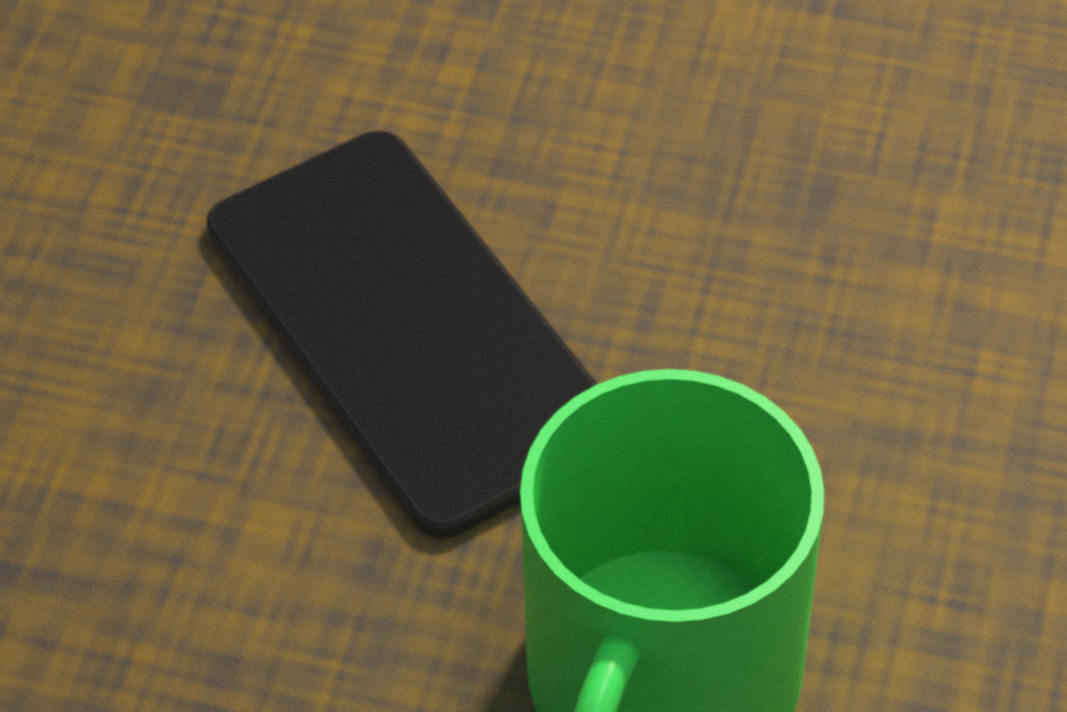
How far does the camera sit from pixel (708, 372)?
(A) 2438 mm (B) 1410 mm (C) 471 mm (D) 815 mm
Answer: D
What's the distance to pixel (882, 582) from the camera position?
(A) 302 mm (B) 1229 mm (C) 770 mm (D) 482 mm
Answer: C
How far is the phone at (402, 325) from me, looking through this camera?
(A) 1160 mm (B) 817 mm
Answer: B
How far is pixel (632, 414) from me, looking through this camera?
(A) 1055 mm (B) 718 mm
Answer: B
